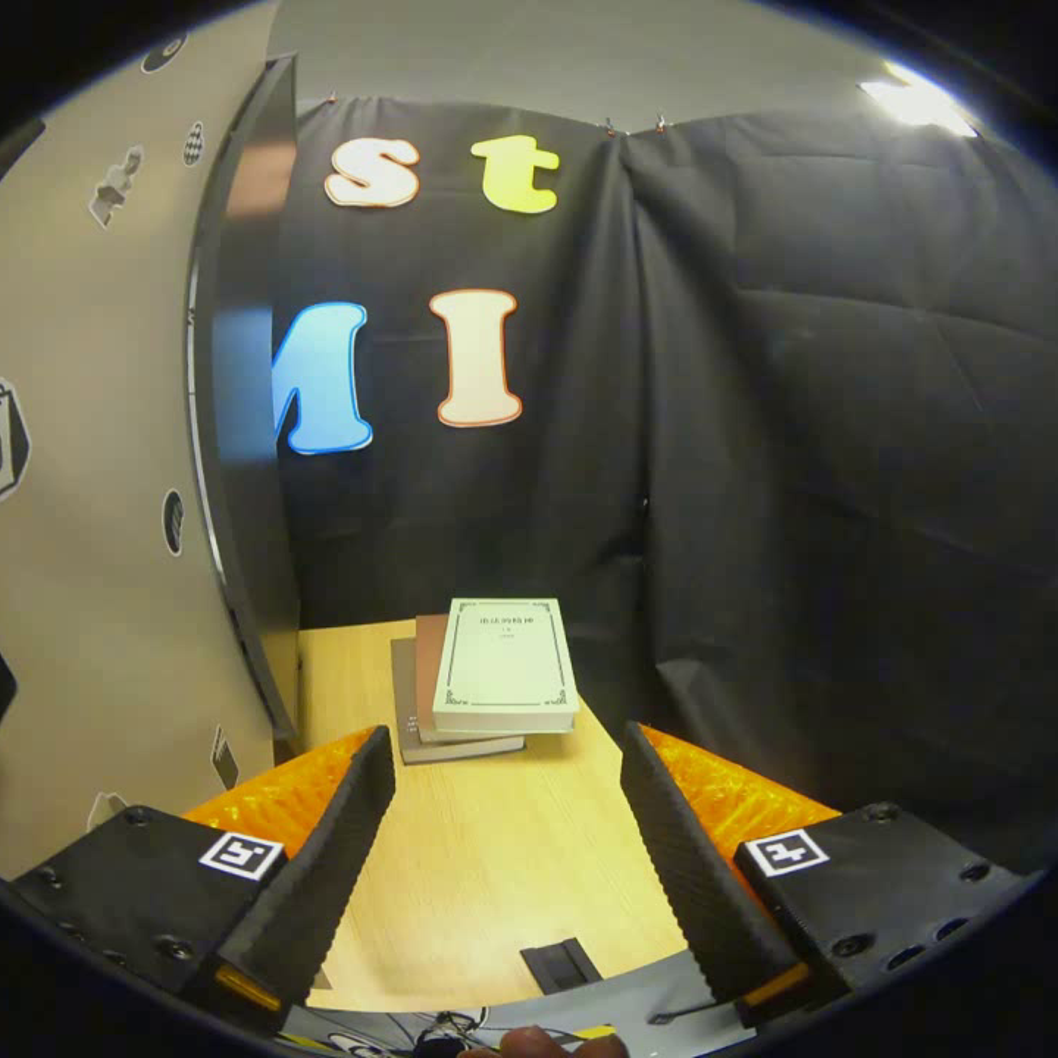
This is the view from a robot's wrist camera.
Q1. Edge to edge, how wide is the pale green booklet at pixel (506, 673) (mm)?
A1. 162 millimetres

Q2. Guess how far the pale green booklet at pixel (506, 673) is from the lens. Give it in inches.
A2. 21 inches

